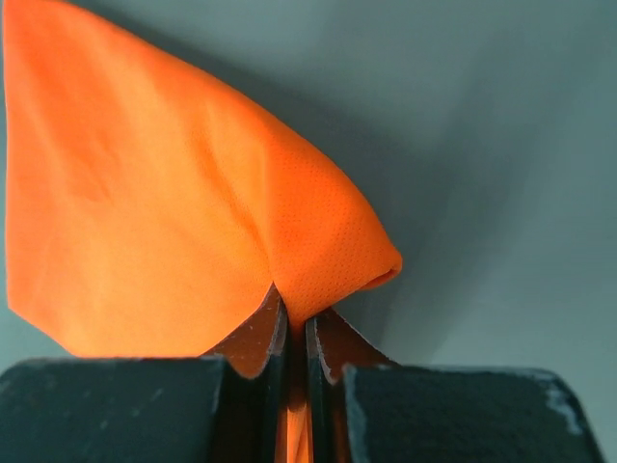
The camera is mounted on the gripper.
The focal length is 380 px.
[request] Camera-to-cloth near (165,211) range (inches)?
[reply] Maybe 7.2 inches.
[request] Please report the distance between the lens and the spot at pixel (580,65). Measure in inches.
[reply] I'd say 5.1 inches.
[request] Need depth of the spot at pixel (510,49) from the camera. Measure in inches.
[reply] Looks like 5.3 inches.
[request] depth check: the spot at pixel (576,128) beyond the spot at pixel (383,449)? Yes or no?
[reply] yes
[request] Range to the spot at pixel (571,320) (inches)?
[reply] 6.1 inches, roughly.
